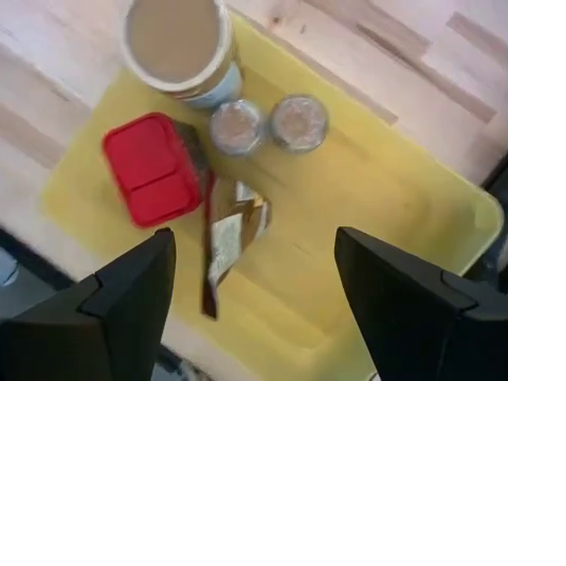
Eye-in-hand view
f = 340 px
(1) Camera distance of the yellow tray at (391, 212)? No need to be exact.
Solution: 28cm.
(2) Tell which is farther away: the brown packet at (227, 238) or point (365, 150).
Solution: Point (365, 150).
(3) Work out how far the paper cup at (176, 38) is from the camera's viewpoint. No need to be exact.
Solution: 17cm.
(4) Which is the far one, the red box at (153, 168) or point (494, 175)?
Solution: Point (494, 175).
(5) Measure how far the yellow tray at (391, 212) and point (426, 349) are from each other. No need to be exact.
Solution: 22cm.
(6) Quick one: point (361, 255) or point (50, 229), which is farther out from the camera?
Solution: Point (50, 229).
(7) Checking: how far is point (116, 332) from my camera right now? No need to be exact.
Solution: 6cm.
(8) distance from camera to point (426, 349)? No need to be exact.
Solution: 7cm.
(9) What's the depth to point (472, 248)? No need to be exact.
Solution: 22cm.
